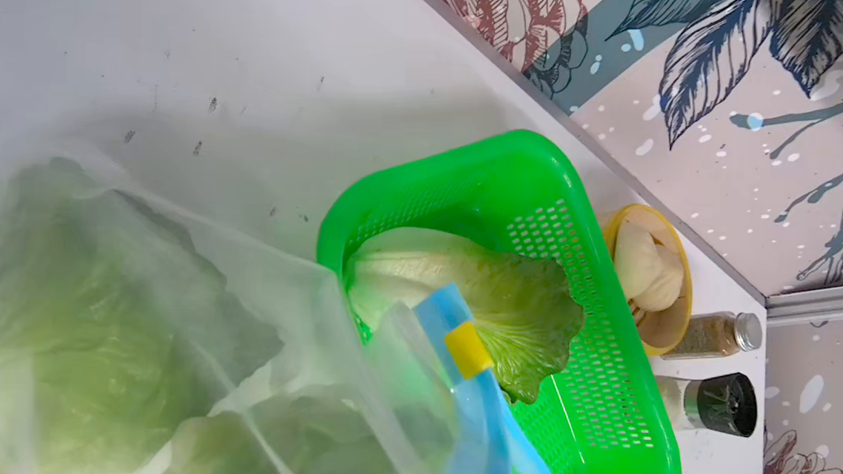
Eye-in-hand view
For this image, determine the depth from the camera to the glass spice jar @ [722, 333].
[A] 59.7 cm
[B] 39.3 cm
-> A
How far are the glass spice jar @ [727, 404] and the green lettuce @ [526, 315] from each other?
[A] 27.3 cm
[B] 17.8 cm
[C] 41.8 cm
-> A
